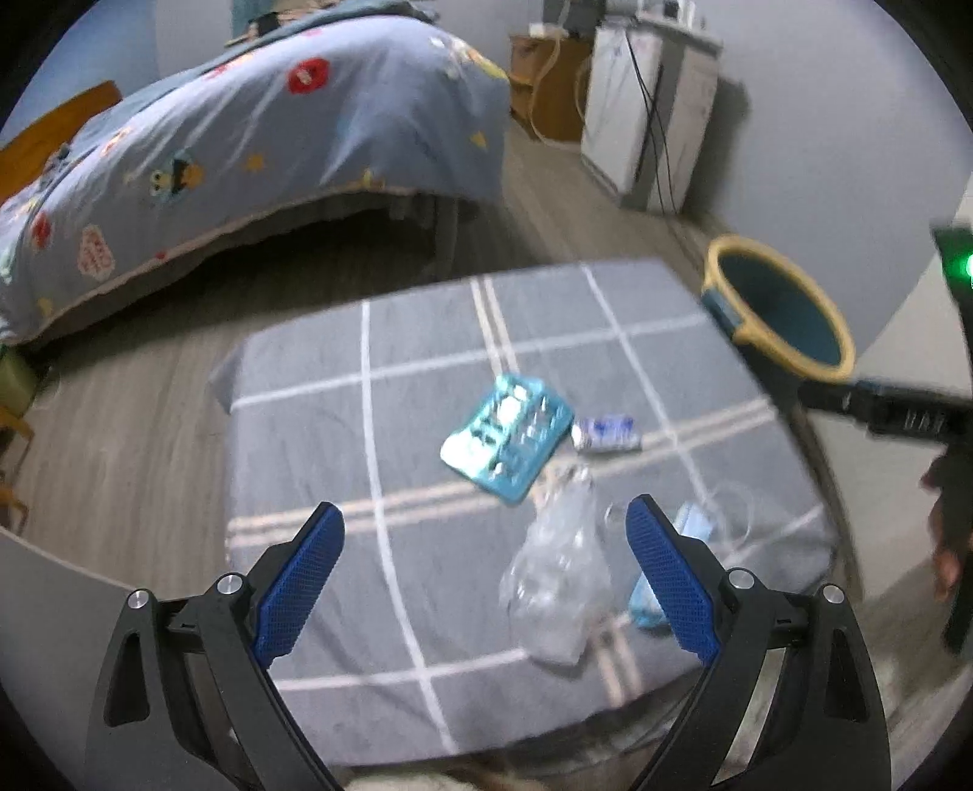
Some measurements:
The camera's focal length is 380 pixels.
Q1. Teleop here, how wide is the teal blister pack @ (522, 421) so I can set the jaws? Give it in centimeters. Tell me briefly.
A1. The span of the teal blister pack @ (522, 421) from edge to edge is 6.7 centimeters.

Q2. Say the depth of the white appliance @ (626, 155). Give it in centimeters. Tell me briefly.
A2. The range from the camera to the white appliance @ (626, 155) is 86.0 centimeters.

